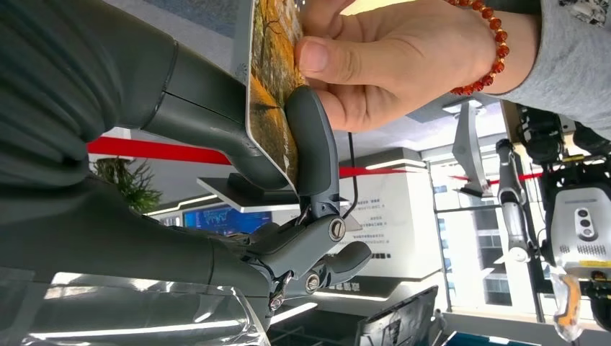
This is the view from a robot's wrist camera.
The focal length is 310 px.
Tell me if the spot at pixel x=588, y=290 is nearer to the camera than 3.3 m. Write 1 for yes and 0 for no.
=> 1
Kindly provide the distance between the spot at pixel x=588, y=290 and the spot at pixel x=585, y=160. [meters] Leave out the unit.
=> 0.60
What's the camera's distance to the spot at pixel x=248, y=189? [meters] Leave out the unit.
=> 1.08
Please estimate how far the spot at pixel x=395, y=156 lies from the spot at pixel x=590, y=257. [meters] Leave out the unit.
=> 4.53
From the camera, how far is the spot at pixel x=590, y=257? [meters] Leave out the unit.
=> 1.33
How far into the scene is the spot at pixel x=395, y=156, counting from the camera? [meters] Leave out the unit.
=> 5.77
